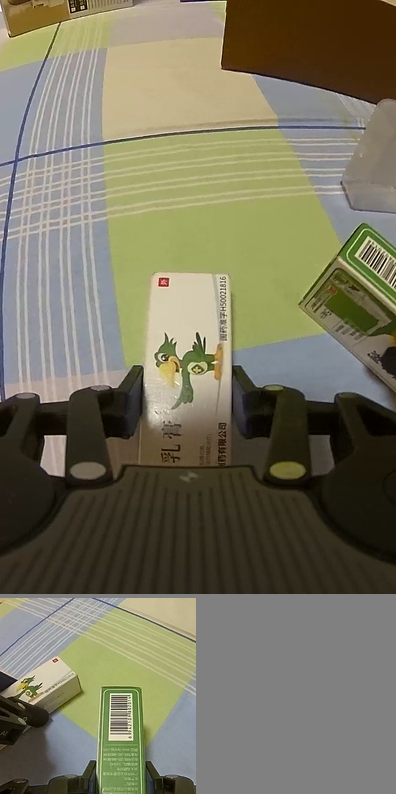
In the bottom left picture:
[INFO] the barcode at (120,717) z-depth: 0.143 m
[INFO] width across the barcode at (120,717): 0.014 m
